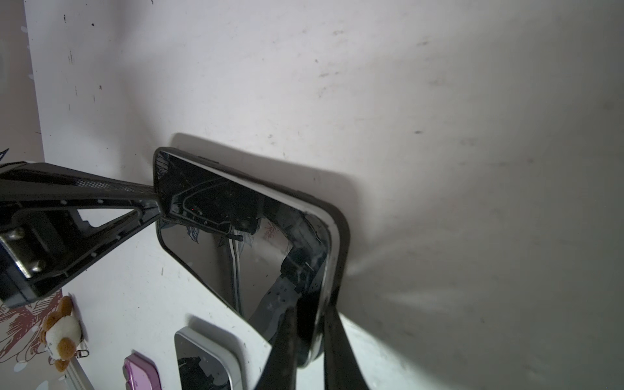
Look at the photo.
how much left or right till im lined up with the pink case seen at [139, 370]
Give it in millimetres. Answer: left by 172mm
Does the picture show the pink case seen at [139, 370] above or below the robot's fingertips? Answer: below
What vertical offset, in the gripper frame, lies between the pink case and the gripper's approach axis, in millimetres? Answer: down by 164mm
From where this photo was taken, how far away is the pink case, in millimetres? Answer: 221mm
